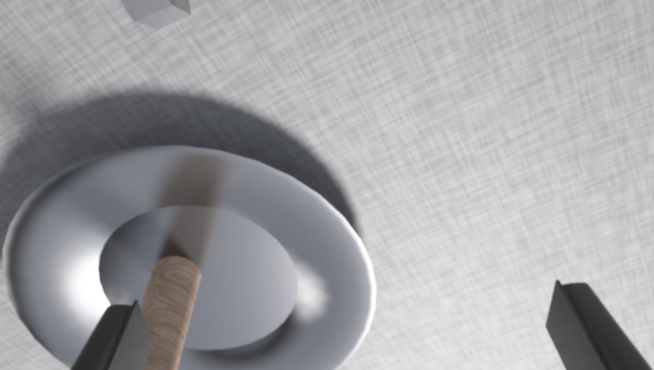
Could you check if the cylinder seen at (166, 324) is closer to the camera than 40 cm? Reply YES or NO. YES
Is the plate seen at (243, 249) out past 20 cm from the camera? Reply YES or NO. YES
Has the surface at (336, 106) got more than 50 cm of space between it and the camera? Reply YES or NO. NO
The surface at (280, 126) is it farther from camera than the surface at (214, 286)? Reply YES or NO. NO
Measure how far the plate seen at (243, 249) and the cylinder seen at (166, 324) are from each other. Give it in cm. 5.1 cm
